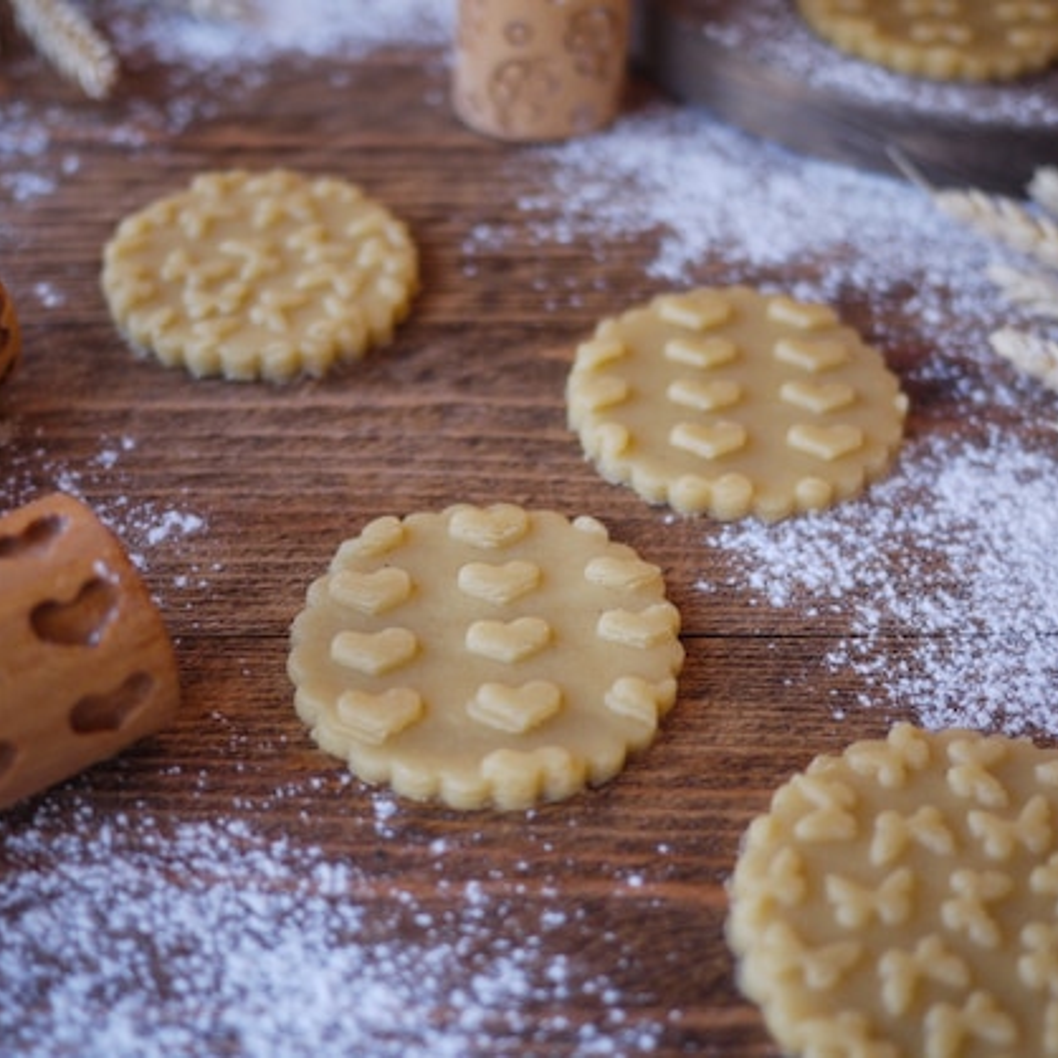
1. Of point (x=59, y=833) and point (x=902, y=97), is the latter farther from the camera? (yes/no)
yes
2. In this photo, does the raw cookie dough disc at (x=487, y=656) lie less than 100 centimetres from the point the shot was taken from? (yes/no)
yes
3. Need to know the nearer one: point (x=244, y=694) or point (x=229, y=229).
point (x=244, y=694)
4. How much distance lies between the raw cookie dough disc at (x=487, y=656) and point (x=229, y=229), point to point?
13.3 centimetres
